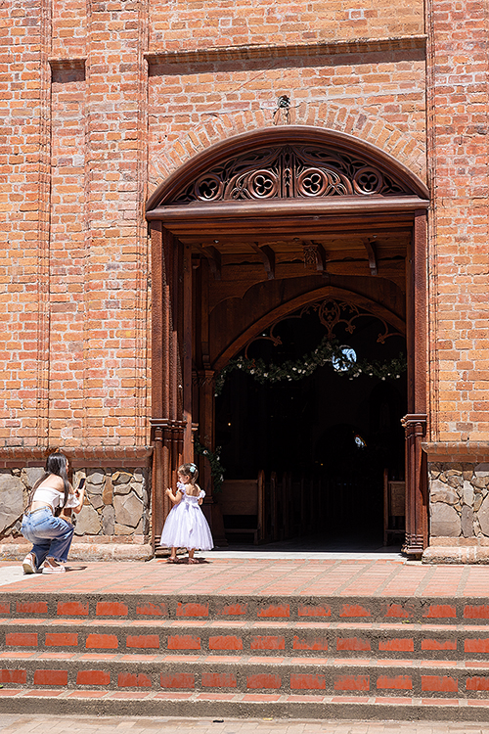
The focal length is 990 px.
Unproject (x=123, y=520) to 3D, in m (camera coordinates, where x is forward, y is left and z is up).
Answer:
(10.66, 1.29, -1.64)

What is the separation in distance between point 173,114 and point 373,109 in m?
2.20

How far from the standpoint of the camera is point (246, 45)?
10.9 metres

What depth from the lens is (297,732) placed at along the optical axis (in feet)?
19.9

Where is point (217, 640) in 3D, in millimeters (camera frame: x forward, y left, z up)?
(7066, 191, -1943)

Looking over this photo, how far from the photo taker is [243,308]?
14273 millimetres

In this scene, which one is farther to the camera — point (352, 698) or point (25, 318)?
point (25, 318)

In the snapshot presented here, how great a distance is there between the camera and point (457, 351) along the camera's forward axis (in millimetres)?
10141

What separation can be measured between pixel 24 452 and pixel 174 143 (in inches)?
149

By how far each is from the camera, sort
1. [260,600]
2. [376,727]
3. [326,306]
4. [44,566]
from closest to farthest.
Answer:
[376,727] → [260,600] → [44,566] → [326,306]

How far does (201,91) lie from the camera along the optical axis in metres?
11.0

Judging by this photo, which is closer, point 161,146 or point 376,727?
point 376,727

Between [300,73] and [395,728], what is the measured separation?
718 centimetres

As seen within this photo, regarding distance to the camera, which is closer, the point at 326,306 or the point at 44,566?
the point at 44,566

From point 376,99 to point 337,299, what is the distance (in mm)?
4260

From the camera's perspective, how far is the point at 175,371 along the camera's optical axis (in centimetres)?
1124

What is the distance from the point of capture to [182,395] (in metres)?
11.6

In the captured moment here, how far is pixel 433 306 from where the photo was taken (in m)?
10.2

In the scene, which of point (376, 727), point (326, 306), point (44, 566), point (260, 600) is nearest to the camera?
point (376, 727)

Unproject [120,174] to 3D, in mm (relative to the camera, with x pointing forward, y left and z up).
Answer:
(10945, 1362, 2115)

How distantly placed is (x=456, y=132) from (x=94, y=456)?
16.8 feet

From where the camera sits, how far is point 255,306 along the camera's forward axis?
1426cm

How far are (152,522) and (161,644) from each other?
369 cm
